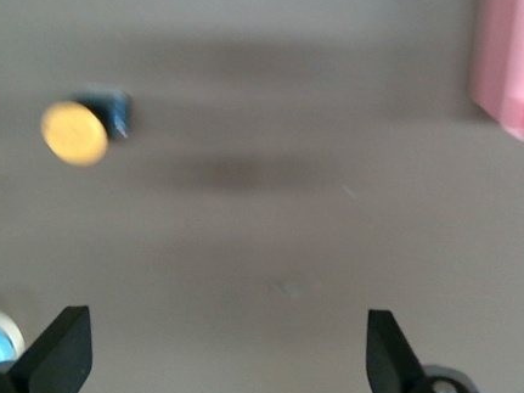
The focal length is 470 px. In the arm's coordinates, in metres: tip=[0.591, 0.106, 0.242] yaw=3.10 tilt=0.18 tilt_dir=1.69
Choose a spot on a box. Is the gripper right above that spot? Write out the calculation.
Box: pixel (496, 57)
Where the gripper would land: (240, 139)
Error right in the picture ≈ 0.198 m
Error up in the picture ≈ 0.068 m
Picture right, in the arm's axes = (cos(yaw), sin(yaw)) = (cos(3.10), sin(3.10)) = (-0.999, 0.042)
Picture up, in the arm's axes = (-sin(yaw), cos(yaw)) = (-0.042, -0.999)
Move = error right × picture right + error up × picture up = 0.198 × (-0.999, 0.042) + 0.068 × (-0.042, -0.999) = (-0.201, -0.060) m
Target = tip + move = (0.591, 0.106) + (-0.201, -0.060) = (0.390, 0.046) m
Distance to move = √((-0.201)² + (-0.060)²) = 0.210 m
Lined up (within 0.02 m)? 0.210 ≥ 0.02, so no
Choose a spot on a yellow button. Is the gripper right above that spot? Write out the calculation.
Yellow button: pixel (74, 134)
Where the gripper would land: (240, 139)
Error right in the picture ≈ -0.107 m
Error up in the picture ≈ 0.027 m
Picture right, in the arm's axes = (cos(yaw), sin(yaw)) = (cos(3.10), sin(3.10)) = (-0.999, 0.042)
Picture up, in the arm's axes = (-sin(yaw), cos(yaw)) = (-0.042, -0.999)
Move = error right × picture right + error up × picture up = -0.107 × (-0.999, 0.042) + 0.027 × (-0.042, -0.999) = (0.106, -0.031) m
Target = tip + move = (0.591, 0.106) + (0.106, -0.031) = (0.697, 0.075) m
Distance to move = √(0.106² + (-0.031)²) = 0.110 m
Lined up (within 0.02 m)? 0.110 ≥ 0.02, so no
